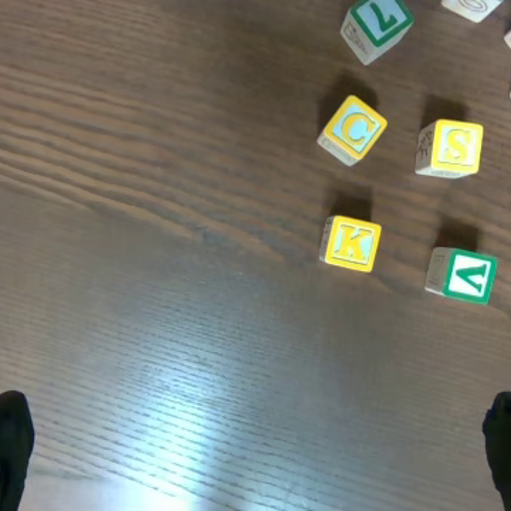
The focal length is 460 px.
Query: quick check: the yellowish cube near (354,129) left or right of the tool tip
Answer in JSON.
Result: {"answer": "right"}
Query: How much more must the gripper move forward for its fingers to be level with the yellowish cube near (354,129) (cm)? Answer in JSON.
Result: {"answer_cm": 21.7}
